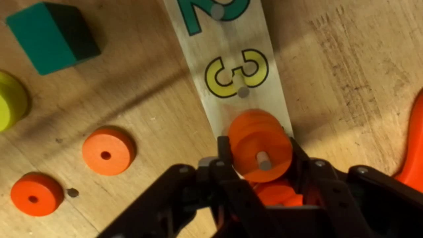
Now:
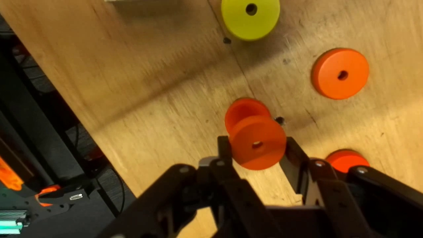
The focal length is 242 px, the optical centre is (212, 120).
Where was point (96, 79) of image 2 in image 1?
out of view
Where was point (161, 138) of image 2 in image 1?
out of view
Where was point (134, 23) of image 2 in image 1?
out of view
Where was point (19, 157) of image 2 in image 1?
out of view
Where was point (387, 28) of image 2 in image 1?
[143, 110]
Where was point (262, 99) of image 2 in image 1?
[49, 174]
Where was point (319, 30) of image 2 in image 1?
[79, 113]
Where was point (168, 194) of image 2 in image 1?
on the gripper
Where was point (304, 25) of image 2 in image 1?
[63, 109]
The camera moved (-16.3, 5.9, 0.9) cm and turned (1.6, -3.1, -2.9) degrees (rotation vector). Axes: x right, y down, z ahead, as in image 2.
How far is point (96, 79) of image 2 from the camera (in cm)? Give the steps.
Match in image 1: out of view, so can't triangulate
Estimated depth ≈ 19.5 cm
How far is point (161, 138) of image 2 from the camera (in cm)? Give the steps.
Match in image 1: out of view, so can't triangulate
Estimated depth ≈ 21.0 cm
